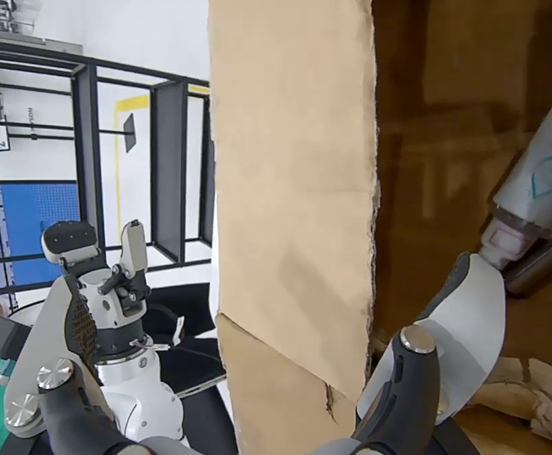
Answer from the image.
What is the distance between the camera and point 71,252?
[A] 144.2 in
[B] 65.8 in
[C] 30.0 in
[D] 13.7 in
[D] 13.7 in
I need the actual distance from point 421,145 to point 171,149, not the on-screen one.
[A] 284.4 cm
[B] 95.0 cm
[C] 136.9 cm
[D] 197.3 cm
[C] 136.9 cm
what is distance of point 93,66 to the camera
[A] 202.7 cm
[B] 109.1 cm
[B] 109.1 cm
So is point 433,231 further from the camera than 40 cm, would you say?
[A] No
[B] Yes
[A] No
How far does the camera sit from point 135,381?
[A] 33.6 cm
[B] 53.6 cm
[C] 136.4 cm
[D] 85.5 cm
[A] 33.6 cm
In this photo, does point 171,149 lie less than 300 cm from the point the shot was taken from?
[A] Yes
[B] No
[A] Yes
